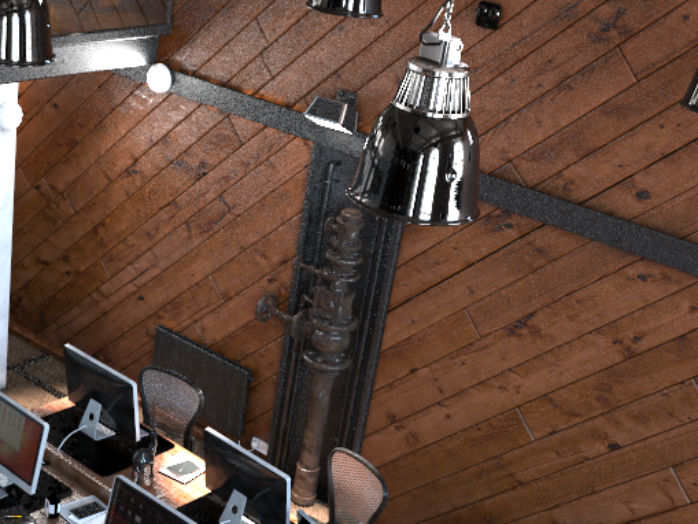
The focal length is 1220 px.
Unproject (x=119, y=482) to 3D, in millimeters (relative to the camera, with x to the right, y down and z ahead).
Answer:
(-1304, 1256, 6798)

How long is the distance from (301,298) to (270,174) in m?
0.93

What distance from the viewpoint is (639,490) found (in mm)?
7698

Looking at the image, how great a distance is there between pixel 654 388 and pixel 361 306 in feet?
7.23

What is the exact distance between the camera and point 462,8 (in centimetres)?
775

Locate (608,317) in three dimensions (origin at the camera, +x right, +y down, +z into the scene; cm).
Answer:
(156, 34, 759)

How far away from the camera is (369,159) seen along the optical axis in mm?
4064

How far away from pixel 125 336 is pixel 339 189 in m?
2.62

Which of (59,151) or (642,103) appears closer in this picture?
(642,103)

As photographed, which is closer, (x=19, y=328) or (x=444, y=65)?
(x=444, y=65)

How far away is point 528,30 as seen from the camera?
296 inches

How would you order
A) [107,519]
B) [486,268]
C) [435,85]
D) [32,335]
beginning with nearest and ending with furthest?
[435,85] → [107,519] → [486,268] → [32,335]

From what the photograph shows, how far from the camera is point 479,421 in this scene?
8298 millimetres

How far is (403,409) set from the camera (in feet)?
28.4

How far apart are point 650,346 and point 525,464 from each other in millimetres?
1241

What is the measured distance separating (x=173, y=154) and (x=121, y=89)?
72 centimetres

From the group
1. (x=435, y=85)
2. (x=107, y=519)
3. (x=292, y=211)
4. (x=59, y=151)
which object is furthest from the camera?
(x=59, y=151)

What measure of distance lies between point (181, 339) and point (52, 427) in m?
1.72

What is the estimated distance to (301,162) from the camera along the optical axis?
8.73m

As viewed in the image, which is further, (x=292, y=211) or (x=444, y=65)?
(x=292, y=211)

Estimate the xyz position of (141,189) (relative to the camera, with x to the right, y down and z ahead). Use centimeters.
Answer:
(-167, -58, 975)

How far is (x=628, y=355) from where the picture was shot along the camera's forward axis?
7.56m

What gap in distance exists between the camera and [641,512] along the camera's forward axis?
7724 mm
